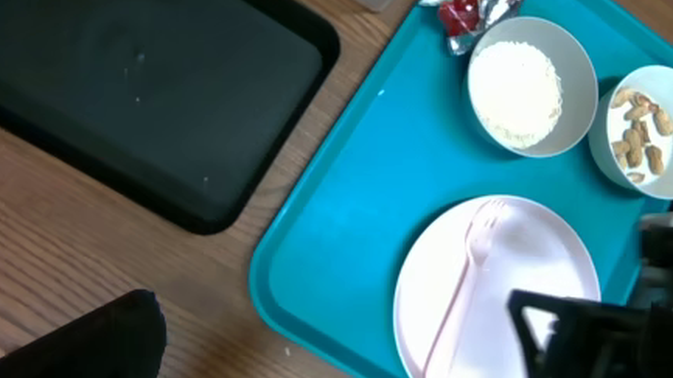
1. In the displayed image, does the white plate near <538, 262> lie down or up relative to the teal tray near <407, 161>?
down
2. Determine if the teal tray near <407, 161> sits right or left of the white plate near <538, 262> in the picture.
left
